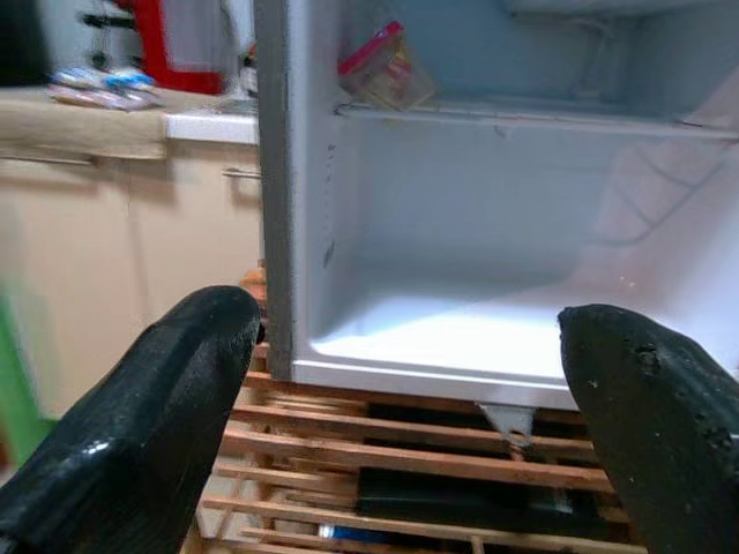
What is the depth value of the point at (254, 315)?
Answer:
That's 0.100 m.
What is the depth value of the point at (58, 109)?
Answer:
That's 0.739 m.
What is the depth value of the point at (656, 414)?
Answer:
That's 0.070 m.
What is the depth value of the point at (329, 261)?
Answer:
That's 0.427 m.
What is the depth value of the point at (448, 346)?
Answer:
That's 0.412 m.
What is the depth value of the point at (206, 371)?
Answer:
That's 0.075 m.
